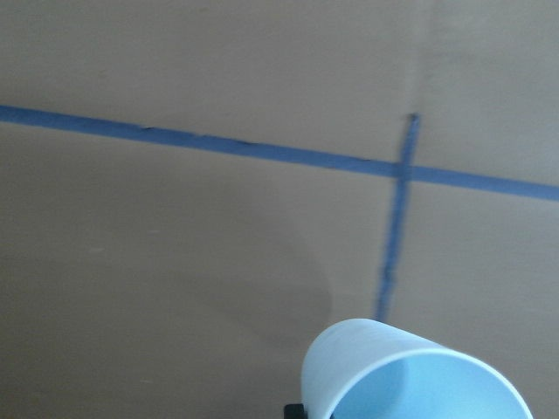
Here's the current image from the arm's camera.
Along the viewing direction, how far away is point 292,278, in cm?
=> 25.0 cm
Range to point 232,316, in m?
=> 0.247 m
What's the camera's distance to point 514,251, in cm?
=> 26.5 cm
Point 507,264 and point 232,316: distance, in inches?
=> 7.1 in
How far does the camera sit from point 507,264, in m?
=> 0.264 m
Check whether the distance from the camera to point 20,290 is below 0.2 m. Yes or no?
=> no
